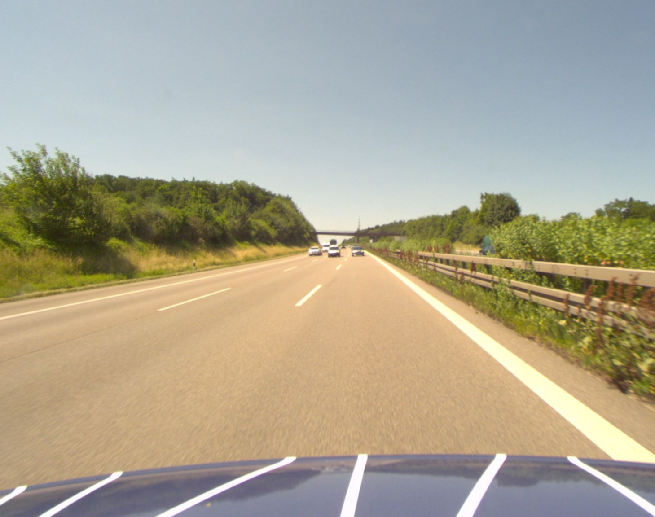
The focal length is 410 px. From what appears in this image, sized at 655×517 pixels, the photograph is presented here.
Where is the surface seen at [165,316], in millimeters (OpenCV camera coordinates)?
(-4195, 1515, 11278)

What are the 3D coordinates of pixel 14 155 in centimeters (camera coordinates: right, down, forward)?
(-1861, -623, 2632)

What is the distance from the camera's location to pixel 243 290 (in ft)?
57.2

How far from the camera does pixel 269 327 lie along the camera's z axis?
8781 millimetres

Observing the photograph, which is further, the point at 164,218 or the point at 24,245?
the point at 164,218

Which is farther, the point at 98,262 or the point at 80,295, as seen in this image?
the point at 98,262

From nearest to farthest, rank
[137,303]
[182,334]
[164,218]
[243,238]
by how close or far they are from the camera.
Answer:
[182,334] < [137,303] < [164,218] < [243,238]

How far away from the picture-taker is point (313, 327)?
8.69 metres

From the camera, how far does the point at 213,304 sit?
1333 centimetres

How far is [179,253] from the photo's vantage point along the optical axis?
40.1m

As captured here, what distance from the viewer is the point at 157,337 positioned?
8.50m

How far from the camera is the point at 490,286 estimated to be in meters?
9.49

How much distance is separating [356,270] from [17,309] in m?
17.6

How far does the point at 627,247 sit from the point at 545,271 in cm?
202

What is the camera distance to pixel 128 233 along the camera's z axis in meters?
34.5

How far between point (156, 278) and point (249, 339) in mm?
21446

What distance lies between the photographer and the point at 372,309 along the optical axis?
10748 mm

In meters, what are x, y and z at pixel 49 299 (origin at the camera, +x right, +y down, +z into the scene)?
(-11.02, 1.61, 17.53)

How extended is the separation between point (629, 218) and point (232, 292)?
141ft

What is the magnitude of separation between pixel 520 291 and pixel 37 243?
26.5 meters

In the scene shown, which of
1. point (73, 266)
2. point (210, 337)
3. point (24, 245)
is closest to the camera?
point (210, 337)

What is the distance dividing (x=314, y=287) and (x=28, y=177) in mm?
21173

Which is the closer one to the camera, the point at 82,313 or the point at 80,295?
the point at 82,313
